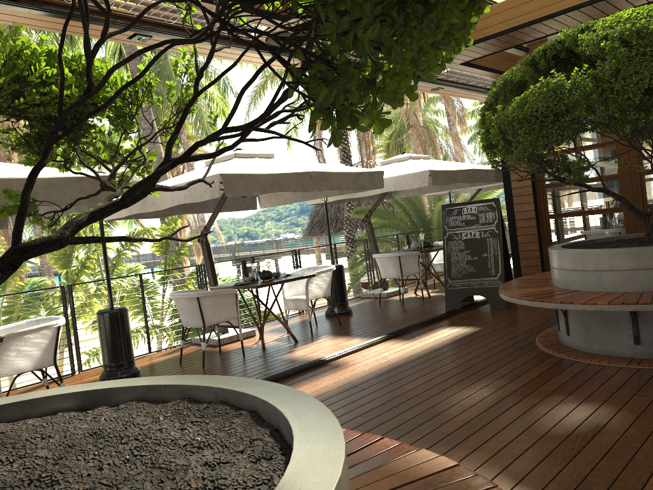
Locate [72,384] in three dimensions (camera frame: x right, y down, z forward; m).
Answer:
(-2.59, 1.53, 5.77)

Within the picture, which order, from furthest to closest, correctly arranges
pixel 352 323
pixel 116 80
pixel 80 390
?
pixel 352 323
pixel 116 80
pixel 80 390

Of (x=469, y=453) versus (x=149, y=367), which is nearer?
(x=469, y=453)

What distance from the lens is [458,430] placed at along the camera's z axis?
3.32 metres

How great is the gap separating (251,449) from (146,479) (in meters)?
0.25

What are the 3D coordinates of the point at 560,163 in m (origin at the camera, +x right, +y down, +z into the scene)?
(2.42, -0.74, 5.86)

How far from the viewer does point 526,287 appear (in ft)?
16.8

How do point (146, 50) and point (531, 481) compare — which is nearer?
point (146, 50)

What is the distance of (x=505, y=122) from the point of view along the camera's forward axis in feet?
13.9

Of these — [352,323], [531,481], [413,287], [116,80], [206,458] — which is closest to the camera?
[206,458]

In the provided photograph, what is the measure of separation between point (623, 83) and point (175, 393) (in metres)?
3.34

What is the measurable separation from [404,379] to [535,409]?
1195 millimetres

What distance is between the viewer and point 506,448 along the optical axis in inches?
118

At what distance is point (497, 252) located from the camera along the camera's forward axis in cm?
717

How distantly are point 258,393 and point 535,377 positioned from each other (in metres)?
3.18

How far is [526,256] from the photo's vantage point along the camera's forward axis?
8.44 meters

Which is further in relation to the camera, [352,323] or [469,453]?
[352,323]

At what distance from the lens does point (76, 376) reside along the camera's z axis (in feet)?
20.2

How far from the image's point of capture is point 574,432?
3.10 metres

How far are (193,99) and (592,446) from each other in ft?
8.52

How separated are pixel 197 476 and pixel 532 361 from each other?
13.1 feet

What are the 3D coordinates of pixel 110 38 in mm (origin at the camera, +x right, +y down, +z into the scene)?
(-1718, -1556, 4500)

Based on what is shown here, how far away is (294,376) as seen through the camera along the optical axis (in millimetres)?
5008
